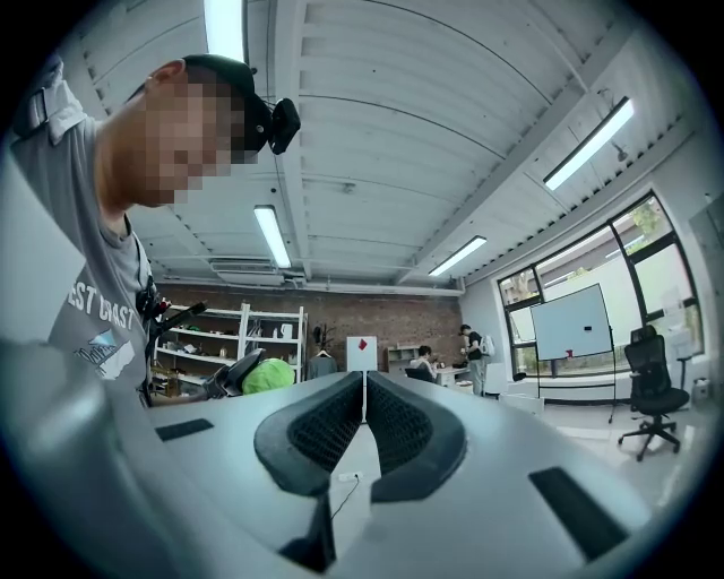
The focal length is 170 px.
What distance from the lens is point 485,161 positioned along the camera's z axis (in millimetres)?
1220

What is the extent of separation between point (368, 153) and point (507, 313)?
4048mm

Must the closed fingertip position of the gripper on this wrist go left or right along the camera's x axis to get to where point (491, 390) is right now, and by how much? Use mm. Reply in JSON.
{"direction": "right", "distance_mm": 809}

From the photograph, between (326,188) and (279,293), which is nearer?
(326,188)

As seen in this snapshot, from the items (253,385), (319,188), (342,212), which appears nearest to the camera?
(253,385)

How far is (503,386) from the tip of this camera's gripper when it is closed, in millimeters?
1240

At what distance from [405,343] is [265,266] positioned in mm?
3269

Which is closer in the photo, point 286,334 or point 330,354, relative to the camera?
point 286,334

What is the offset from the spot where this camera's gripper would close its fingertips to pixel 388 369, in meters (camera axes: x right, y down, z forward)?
(0.531, 1.597, 3.249)

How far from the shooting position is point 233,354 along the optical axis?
2765 millimetres

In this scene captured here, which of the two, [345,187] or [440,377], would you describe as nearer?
[345,187]

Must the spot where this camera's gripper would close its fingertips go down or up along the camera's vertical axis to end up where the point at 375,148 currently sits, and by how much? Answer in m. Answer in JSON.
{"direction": "up", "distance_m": 1.279}

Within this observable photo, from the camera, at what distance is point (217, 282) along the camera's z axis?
10.413 feet

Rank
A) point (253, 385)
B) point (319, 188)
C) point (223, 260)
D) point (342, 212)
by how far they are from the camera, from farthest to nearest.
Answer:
point (223, 260)
point (342, 212)
point (319, 188)
point (253, 385)

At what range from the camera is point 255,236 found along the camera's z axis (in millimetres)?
2323

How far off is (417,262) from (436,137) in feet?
6.701

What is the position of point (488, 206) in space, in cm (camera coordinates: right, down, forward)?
(159.6, -107.0, 178.3)

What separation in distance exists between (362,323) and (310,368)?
1.448m

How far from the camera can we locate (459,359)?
382.7 centimetres

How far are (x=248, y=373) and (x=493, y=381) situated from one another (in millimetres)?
1259

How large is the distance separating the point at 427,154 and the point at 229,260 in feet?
10.938

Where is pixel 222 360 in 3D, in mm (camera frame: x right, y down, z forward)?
(-2405, 1202, 2319)

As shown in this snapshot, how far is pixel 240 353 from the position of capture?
7.729 ft

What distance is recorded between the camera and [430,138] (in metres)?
1.112

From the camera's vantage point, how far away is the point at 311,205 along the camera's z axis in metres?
1.858

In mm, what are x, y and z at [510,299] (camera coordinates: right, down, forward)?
(3278, 206, 3125)

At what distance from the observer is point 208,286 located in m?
3.168
